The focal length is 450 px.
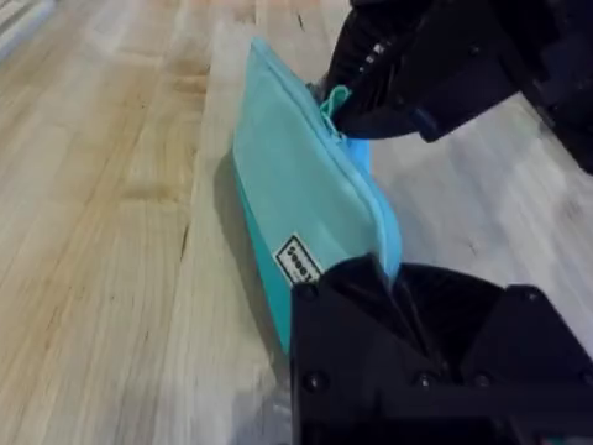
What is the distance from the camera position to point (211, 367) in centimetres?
23.4

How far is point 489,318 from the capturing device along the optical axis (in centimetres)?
12.2

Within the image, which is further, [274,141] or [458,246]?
[458,246]

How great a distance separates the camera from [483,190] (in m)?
0.401

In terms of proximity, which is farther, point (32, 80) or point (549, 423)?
point (32, 80)

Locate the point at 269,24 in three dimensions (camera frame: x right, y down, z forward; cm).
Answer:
(-3.3, -24.6, 56.0)

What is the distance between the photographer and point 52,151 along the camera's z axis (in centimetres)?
32.3

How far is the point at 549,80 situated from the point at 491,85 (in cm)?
2.2

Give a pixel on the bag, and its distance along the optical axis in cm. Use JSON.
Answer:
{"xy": [303, 197], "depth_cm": 23.0}

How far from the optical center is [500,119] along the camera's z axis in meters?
0.511

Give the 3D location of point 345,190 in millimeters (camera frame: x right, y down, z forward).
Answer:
(23, -15, 213)

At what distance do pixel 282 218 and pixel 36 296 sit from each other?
0.462 feet

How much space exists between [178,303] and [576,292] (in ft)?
0.929

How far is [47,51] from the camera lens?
416 mm

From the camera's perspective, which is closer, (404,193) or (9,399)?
(9,399)

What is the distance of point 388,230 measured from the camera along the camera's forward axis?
0.199 m

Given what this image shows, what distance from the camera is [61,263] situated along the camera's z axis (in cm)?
25.9

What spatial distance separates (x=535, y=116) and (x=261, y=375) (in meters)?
0.466
